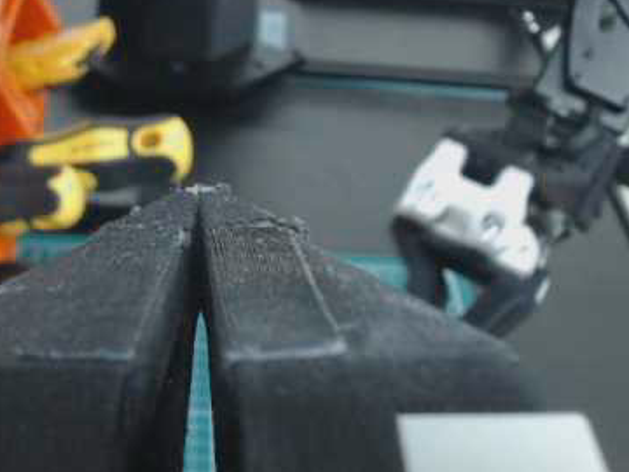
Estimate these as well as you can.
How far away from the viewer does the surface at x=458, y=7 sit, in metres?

Around 0.981 m.

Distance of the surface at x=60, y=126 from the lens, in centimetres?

About 74.1 cm from the camera.

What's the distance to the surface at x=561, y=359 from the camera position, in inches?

It's about 25.4 in away.

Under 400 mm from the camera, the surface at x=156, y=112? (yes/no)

no

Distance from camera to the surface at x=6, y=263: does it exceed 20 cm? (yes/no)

yes

